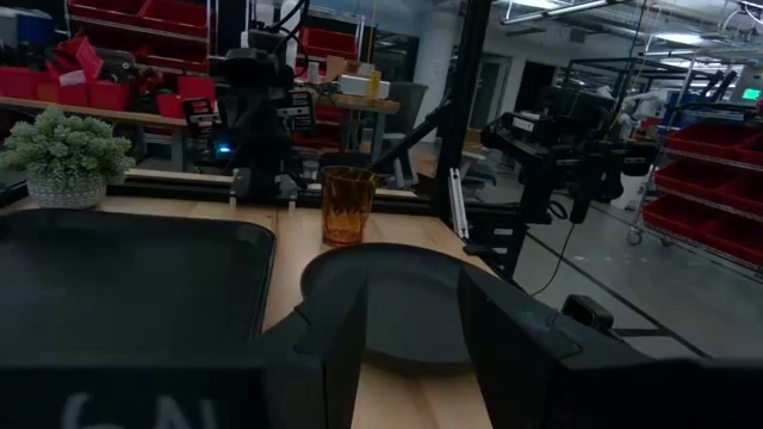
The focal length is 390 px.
Measured at the fingertips, my distance to the plate seen at 394,286 is 39.6 cm.
